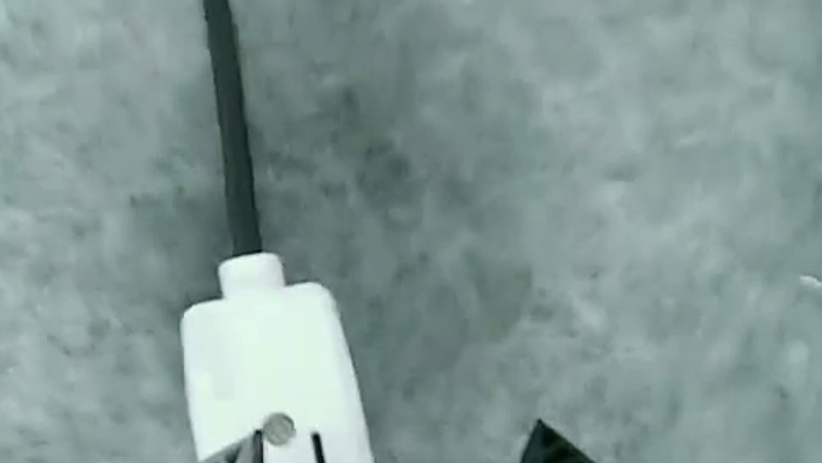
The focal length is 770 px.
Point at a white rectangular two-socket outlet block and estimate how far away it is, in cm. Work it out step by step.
Location: (267, 351)
Edge pixels: (193, 432), (360, 399)
Size in pixels = √((360 - 193)² + (432 - 399)²) = 170 px
Real size ≈ 3.0 cm
Depth = focal length · real size / size in pixels = 770 · 3.0 / 170 = 13.6 cm
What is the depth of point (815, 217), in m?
0.16
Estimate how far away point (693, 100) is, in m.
0.16
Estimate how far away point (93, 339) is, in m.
0.15
